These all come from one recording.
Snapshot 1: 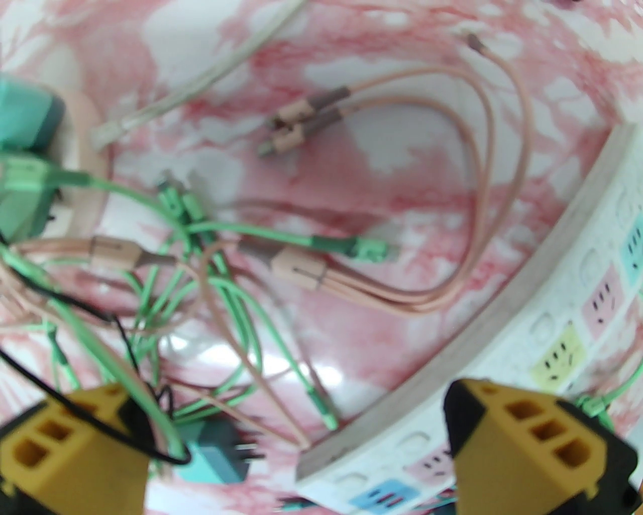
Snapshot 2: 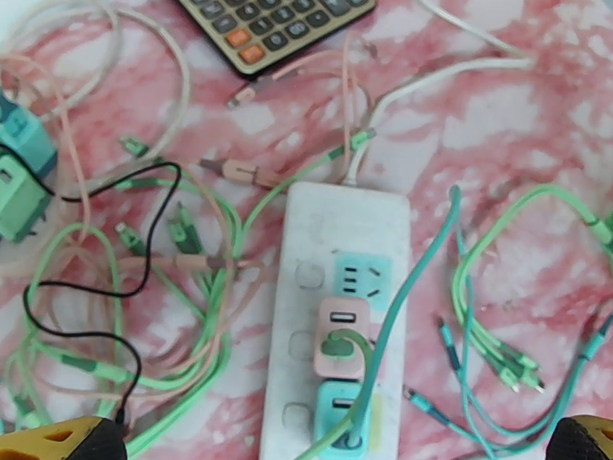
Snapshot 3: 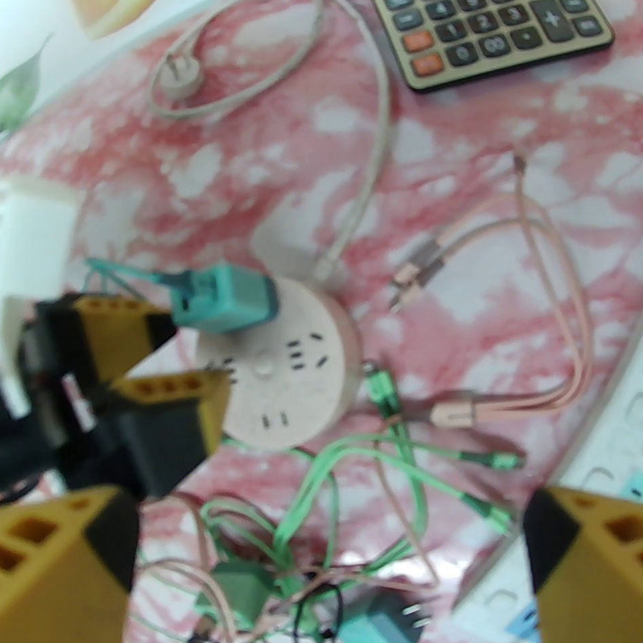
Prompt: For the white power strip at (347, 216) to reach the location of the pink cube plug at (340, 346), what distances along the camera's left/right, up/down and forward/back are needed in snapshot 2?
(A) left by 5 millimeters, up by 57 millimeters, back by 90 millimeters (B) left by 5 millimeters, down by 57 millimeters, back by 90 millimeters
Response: B

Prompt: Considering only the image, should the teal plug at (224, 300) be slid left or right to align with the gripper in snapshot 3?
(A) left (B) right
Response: B

